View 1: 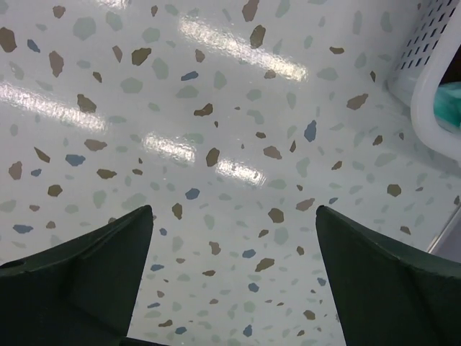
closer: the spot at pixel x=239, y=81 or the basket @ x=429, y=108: basket @ x=429, y=108
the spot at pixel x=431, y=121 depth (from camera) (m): 0.182
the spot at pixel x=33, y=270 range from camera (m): 0.065
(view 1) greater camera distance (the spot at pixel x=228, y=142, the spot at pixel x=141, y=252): spot at pixel x=228, y=142
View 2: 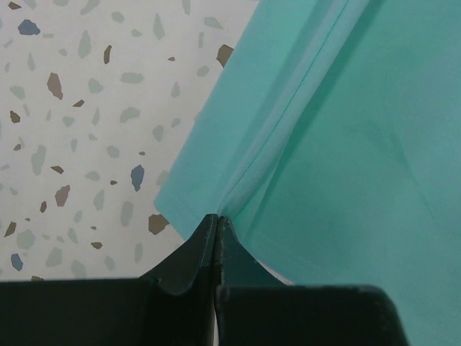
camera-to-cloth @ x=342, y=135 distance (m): 0.185
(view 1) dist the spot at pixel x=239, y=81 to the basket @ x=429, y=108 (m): 0.155
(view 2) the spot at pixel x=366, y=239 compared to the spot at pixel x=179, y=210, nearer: spot at pixel x=366, y=239
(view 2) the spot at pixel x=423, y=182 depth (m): 0.176
